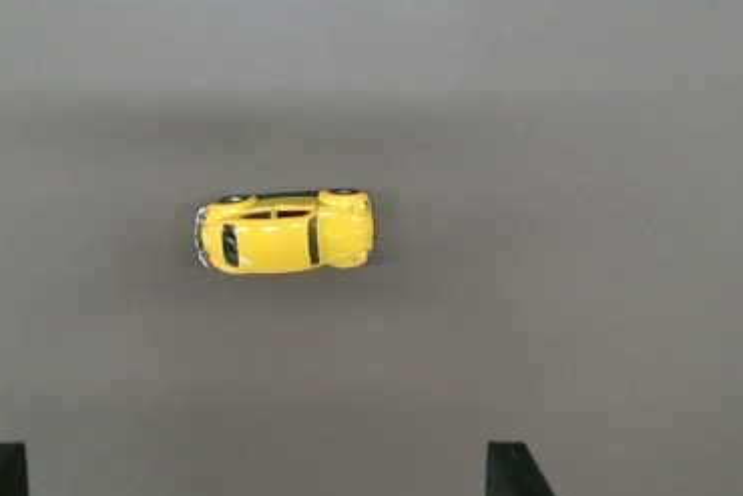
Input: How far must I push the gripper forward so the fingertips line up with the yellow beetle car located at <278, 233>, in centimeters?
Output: 29.4 centimeters
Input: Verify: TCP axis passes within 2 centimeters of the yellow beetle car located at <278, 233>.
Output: Yes
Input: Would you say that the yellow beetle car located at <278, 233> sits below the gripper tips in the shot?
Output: No
